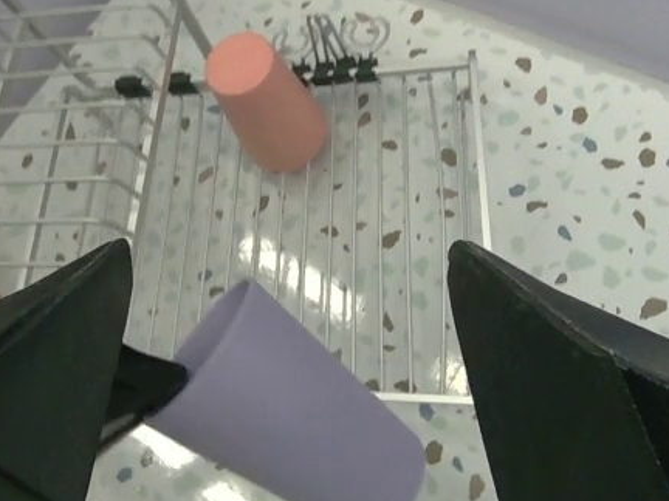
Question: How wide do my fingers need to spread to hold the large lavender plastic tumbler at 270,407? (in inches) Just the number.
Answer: 2.7

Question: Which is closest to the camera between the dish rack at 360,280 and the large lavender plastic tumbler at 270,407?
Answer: large lavender plastic tumbler

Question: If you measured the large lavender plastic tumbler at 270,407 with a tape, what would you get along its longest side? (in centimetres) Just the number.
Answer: 14.2

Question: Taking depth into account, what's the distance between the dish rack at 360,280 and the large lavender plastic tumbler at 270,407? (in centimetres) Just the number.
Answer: 31.2

